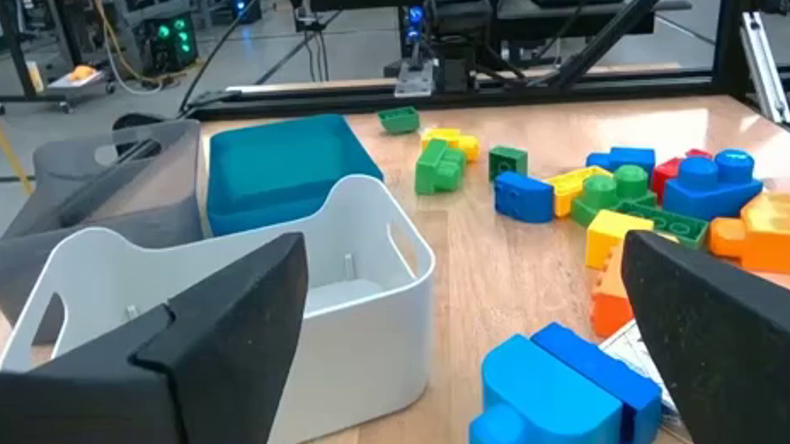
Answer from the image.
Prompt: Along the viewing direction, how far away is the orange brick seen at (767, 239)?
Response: 36.5 cm.

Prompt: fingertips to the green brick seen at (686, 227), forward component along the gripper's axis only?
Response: 25.2 cm.

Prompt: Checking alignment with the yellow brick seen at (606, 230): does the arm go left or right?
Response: Right.

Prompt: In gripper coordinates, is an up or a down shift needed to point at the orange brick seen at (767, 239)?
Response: Down.

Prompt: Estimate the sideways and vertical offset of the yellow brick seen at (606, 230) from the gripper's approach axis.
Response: Right 12.6 cm, then down 12.5 cm.

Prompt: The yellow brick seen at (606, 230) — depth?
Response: 38.1 cm.

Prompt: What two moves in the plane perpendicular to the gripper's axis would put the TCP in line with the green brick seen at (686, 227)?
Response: Right 18.6 cm, then down 12.7 cm.

